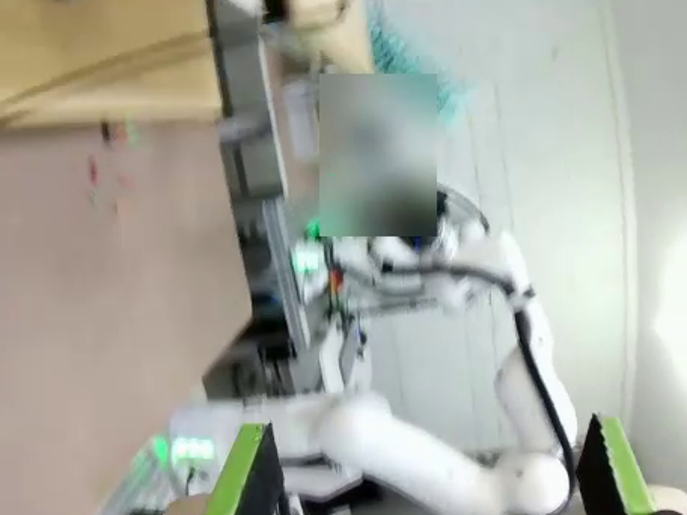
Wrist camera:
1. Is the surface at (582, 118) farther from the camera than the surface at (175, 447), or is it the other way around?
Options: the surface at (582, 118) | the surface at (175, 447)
the surface at (582, 118)
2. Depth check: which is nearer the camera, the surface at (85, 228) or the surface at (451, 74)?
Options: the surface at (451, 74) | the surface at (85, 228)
the surface at (85, 228)
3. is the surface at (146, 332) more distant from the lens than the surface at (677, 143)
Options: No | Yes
No
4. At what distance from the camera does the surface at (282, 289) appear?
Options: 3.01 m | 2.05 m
2.05 m
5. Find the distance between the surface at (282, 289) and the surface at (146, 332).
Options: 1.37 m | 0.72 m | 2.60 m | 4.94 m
1.37 m
